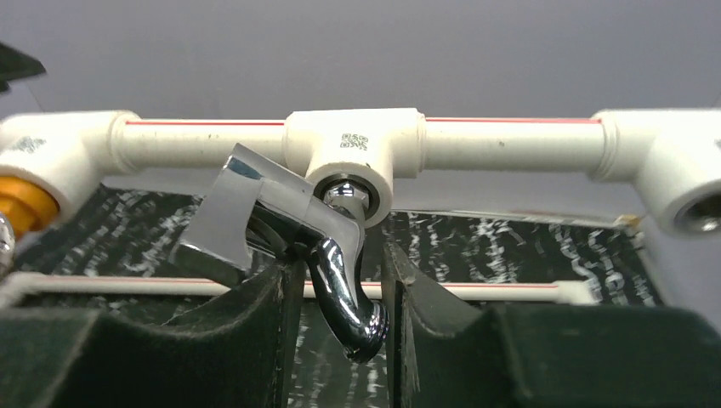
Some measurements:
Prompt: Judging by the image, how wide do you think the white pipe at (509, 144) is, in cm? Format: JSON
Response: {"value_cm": 2.3}

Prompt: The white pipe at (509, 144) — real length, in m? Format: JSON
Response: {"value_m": 0.077}

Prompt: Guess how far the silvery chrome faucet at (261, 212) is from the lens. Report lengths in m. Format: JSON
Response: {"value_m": 0.107}

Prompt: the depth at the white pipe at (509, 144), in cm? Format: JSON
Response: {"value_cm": 16.3}

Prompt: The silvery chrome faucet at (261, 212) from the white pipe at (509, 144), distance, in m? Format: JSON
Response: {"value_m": 0.114}

